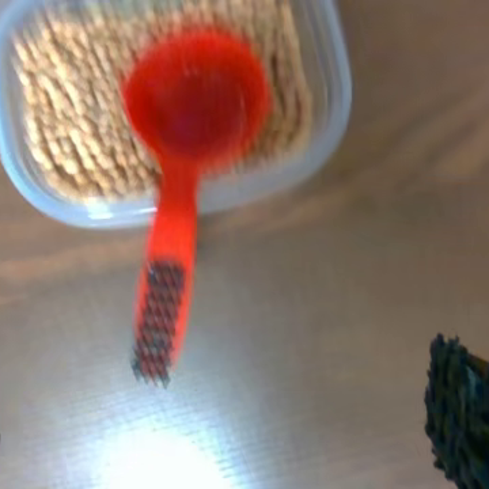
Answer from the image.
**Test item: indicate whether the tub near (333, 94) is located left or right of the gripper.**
Right, I think.

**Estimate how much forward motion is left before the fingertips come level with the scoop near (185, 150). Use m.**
0.132 meters.

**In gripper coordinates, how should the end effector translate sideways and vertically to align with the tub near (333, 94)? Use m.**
Move the gripper 0.061 meters to the right and 0.050 meters up.

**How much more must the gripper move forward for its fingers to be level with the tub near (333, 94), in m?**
Estimated 0.131 meters.

